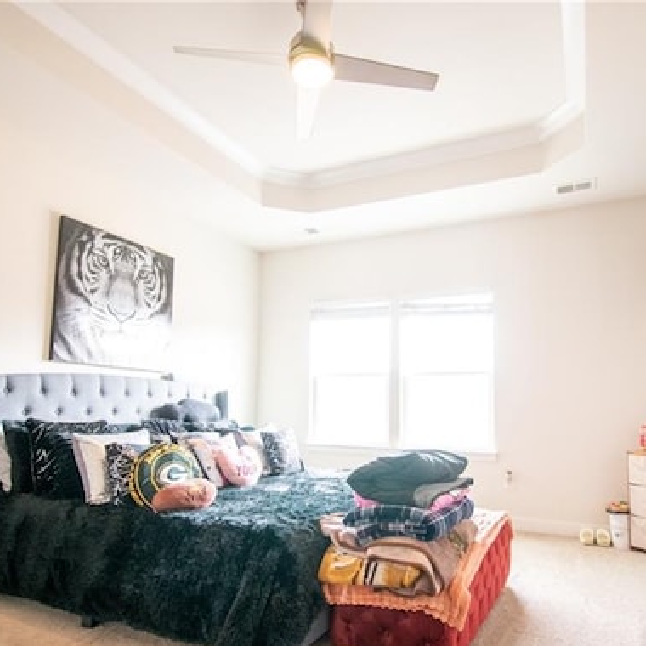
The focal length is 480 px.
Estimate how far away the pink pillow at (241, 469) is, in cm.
300.6
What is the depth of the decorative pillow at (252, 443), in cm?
345.5
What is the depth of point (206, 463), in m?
2.94
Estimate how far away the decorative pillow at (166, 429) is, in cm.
329.1
